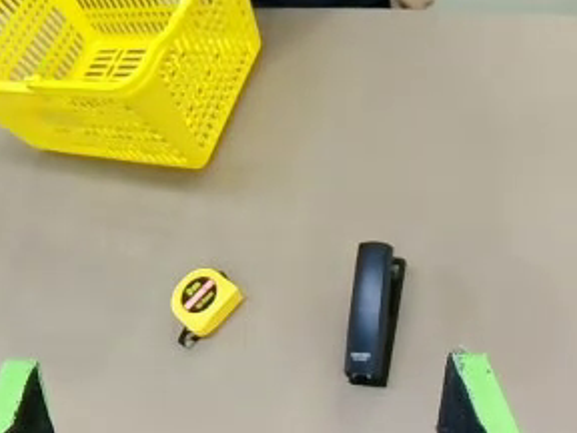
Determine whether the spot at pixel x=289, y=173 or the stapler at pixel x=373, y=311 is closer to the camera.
the stapler at pixel x=373, y=311
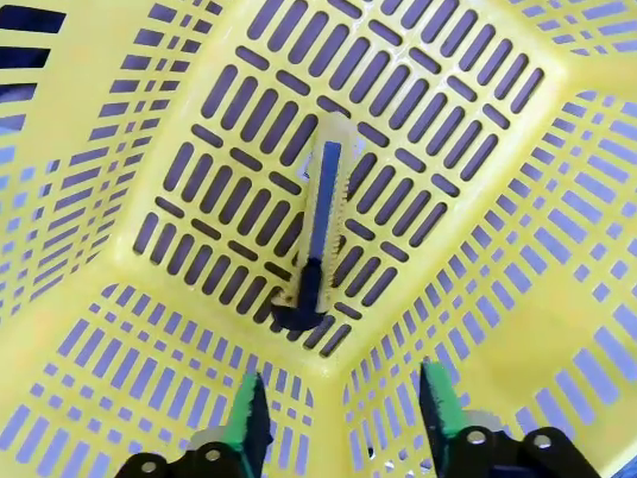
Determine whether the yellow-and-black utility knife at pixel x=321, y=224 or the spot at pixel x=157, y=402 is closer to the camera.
the spot at pixel x=157, y=402
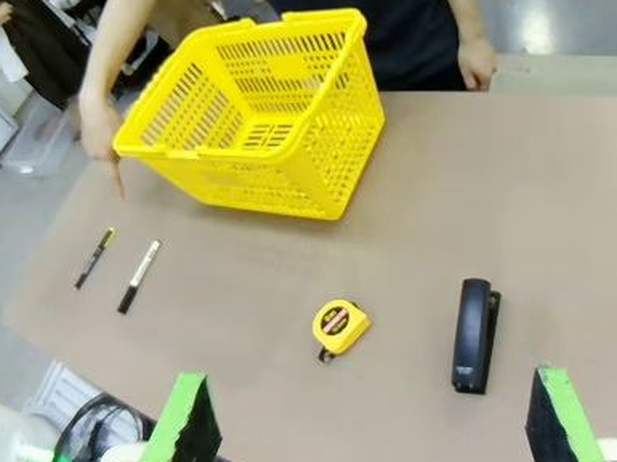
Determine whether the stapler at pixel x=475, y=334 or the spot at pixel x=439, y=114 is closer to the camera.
the stapler at pixel x=475, y=334
